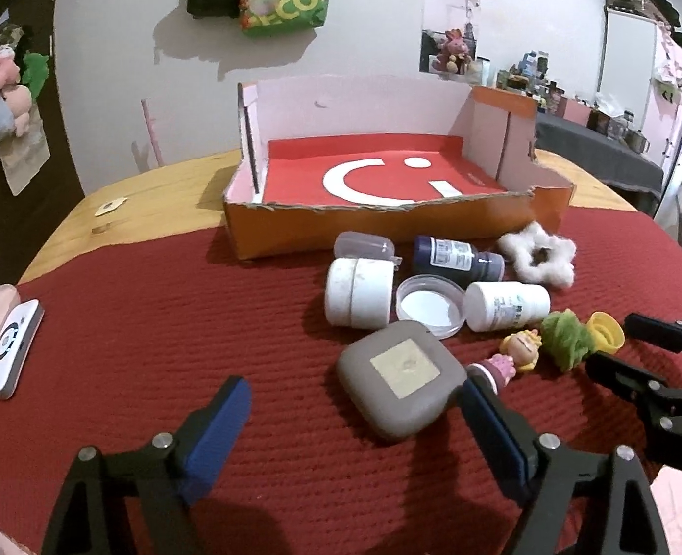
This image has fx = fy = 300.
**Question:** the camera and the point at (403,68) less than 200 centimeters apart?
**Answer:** Yes.

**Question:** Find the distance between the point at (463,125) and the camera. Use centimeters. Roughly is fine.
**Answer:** 34 centimeters.

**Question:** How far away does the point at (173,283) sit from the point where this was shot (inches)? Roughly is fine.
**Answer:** 7 inches.

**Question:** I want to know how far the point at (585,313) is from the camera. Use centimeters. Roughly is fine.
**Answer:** 16 centimeters.

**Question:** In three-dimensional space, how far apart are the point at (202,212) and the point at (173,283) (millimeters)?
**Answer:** 113 millimeters.

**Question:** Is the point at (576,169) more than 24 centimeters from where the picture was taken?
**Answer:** Yes.

